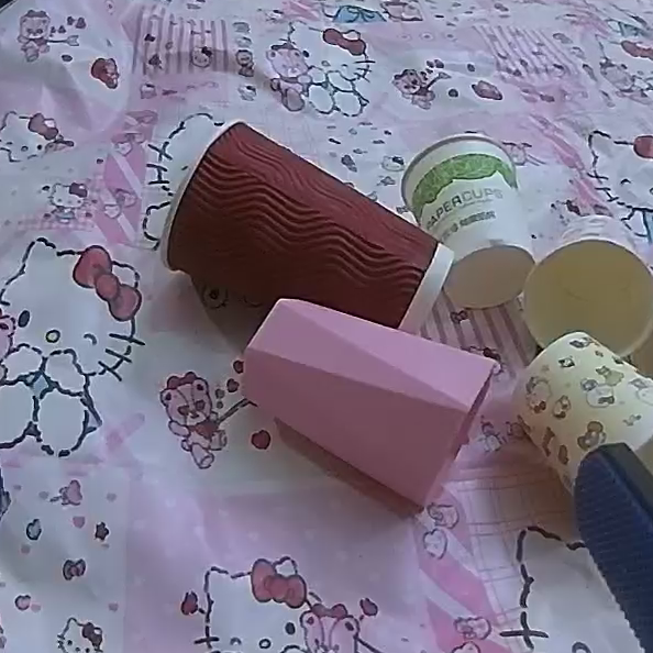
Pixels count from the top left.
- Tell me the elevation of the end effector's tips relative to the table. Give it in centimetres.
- The drop is 13.5 centimeters.
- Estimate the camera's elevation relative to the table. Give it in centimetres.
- The camera is at 24.7 centimeters.
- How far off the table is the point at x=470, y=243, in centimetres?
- It's 2.9 centimeters up.
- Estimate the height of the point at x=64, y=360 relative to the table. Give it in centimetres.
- It's 0.0 centimeters up.
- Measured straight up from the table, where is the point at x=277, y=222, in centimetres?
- Its height is 5.2 centimeters.
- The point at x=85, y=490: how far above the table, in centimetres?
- It's 0.0 centimeters up.
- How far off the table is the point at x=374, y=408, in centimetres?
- It's 3.2 centimeters up.
